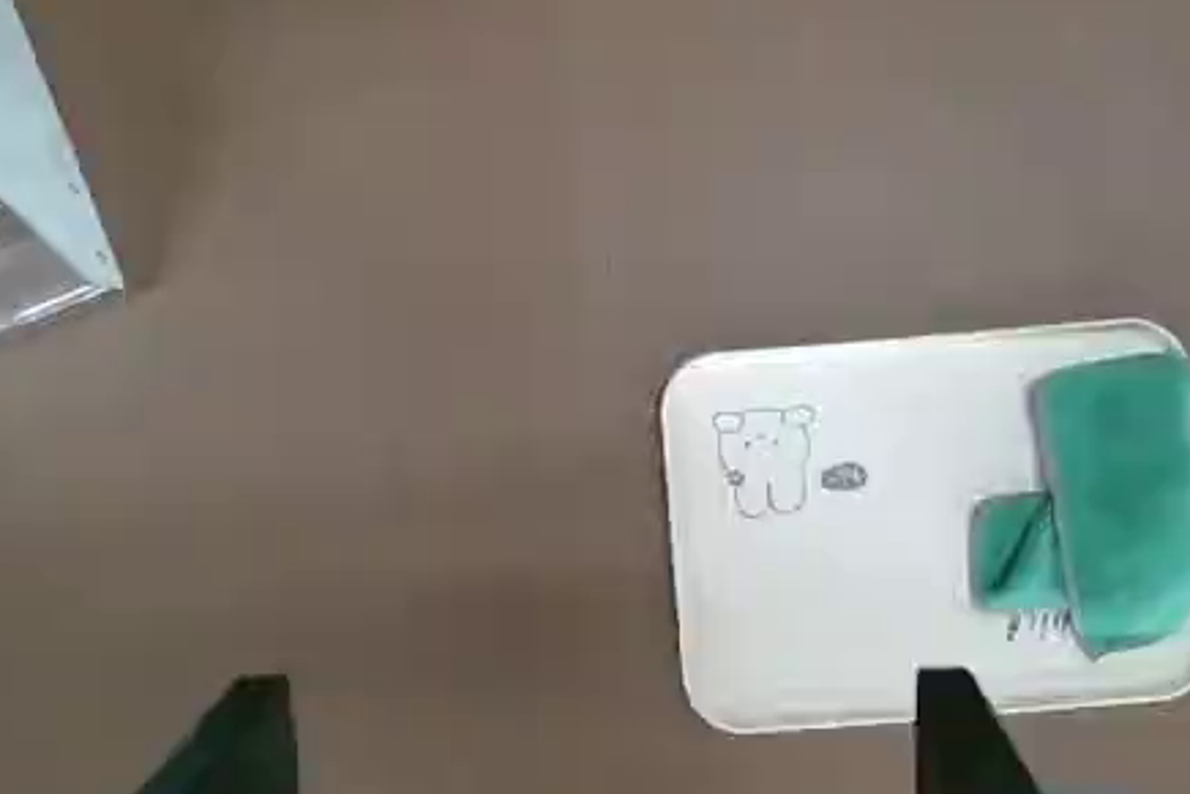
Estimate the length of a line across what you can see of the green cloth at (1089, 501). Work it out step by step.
Physical size ≈ 16.1 cm
Endpoints: (1068, 369), (1113, 649)
Size in pixels = √((1113 − 1068)² + (649 − 369)²) = 284 px
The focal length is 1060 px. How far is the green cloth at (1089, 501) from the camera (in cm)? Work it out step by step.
Distance = focal length × physical size ÷ size in pixels = 1060 × 16.1 ÷ 284 = 60.1 cm
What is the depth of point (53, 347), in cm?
63.5
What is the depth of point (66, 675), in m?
0.630
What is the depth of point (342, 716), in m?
0.625
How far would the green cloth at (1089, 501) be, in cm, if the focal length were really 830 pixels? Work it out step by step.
Distance = focal length × physical size ÷ size in pixels = 830 × 16.1 ÷ 284 = 47.1 cm
